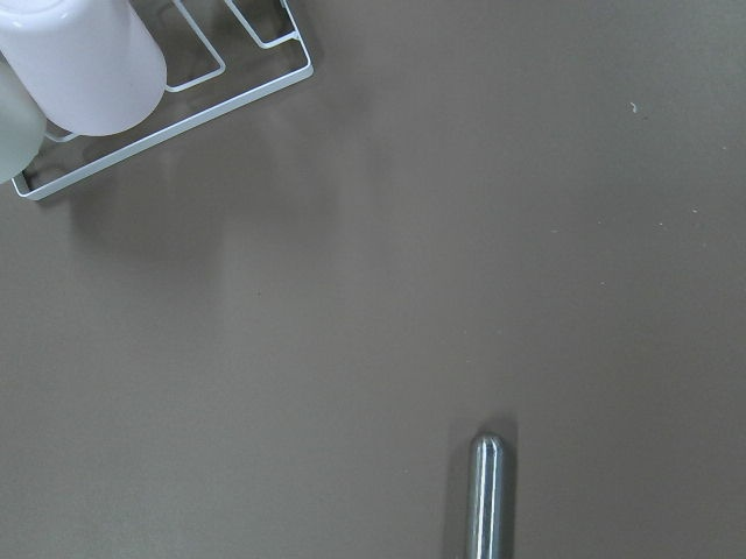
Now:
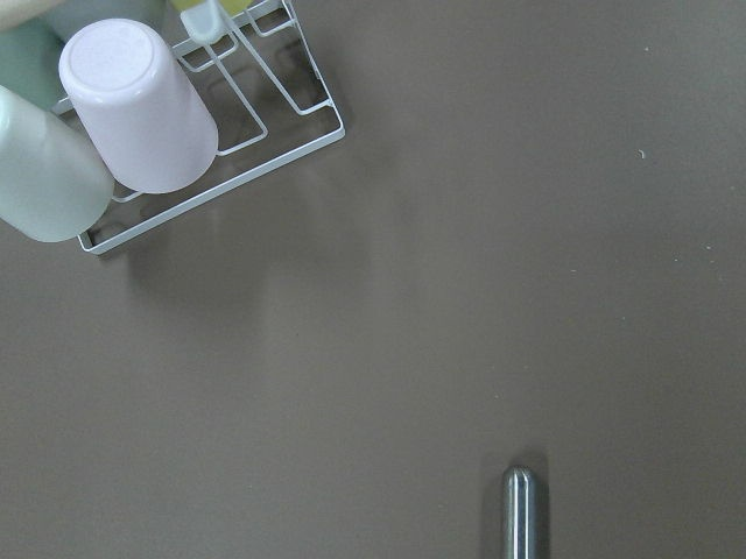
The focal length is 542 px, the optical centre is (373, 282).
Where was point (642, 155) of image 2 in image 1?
[634, 108]
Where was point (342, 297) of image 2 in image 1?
[307, 254]
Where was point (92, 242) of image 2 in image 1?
[29, 186]
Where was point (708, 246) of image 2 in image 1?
[694, 209]
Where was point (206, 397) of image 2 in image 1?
[161, 358]
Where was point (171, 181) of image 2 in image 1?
[112, 122]
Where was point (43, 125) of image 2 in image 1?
out of view
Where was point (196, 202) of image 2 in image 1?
[145, 144]
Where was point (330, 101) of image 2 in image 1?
[296, 34]
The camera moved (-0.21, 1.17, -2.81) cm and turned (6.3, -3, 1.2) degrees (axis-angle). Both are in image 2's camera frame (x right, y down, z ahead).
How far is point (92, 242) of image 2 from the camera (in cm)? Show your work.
Match in image 1: (29, 186)
Lens distortion: small
Without the rotation = (29, 186) rotated by (-6.3, 3, -1.2) degrees = (70, 255)
Parallax in x = 70 − 92 = -22 px
Pixels from centre = 70 − 373 = -303 px
Depth = (focal length × move right − pixels from centre × move ahead) / parallax = (542 × (-0.21) − (-303) × (-2.81)) / (-22) = (-113.82 − 851.43) / (-22) = -965.25 / (-22) = 43.9 cm
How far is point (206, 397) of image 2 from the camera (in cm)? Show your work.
Match in image 1: (161, 358)
Lens distortion: small
Without the rotation = (161, 358) rotated by (-6.3, 3, -1.2) degrees = (191, 422)
Parallax in y = 422 − 397 = 25 px
Pixels from centre = 422 − 282 = 140 px
Depth = (focal length × move down − pixels from centre × move ahead) / parallax = (542 × 1.17 − 140 × (-2.81)) / 25 = (634.14 − (-393.4)) / 25 = 1027.54 / 25 = 41.1 cm
